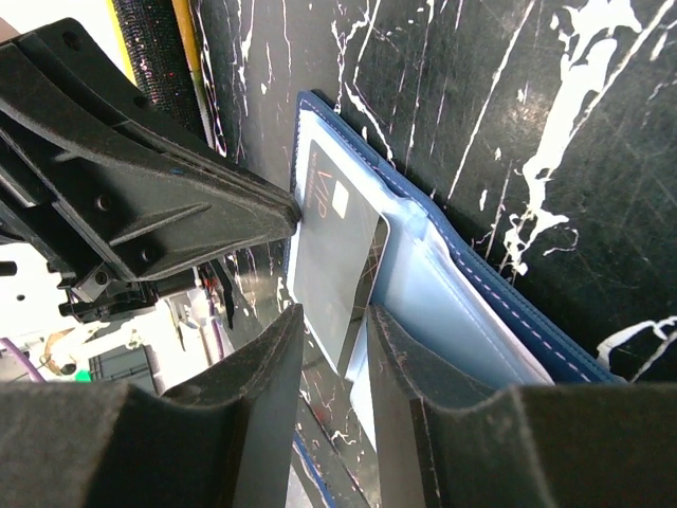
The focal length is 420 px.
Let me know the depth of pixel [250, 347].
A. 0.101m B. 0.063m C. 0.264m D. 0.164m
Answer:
A. 0.101m
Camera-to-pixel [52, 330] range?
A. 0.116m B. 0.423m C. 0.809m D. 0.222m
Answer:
B. 0.423m
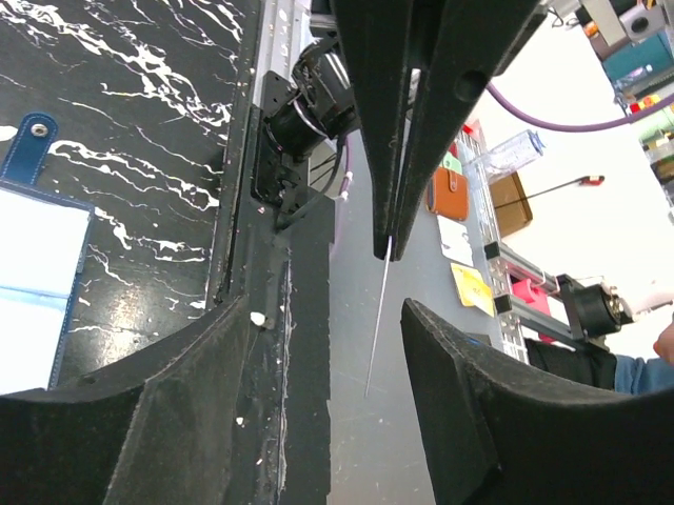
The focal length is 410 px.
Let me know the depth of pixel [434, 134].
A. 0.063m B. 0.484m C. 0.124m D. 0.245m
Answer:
C. 0.124m
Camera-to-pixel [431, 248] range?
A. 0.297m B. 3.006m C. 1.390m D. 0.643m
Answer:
D. 0.643m
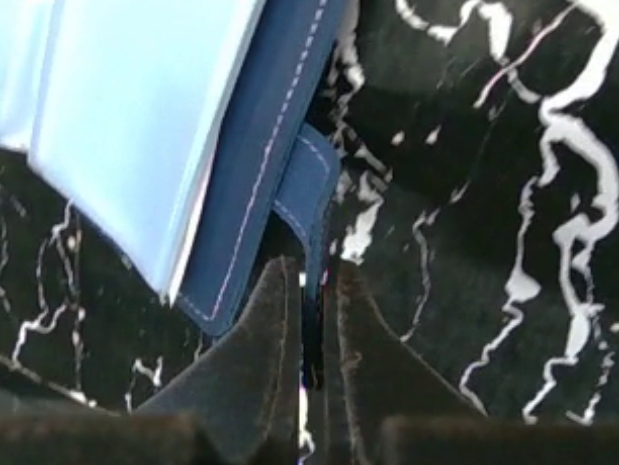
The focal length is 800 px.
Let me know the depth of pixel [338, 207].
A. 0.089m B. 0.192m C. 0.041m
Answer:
B. 0.192m
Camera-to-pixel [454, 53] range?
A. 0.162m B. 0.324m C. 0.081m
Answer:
A. 0.162m
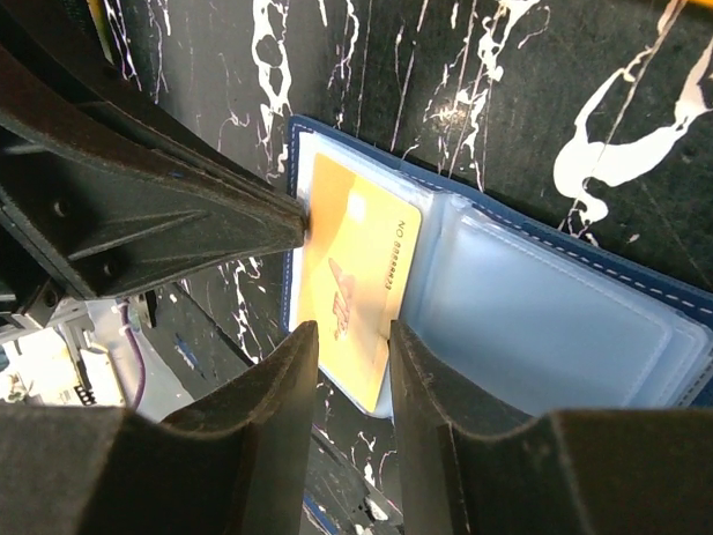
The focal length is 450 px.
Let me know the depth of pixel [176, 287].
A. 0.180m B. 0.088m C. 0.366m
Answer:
C. 0.366m
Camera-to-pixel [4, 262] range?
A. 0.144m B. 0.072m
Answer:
A. 0.144m
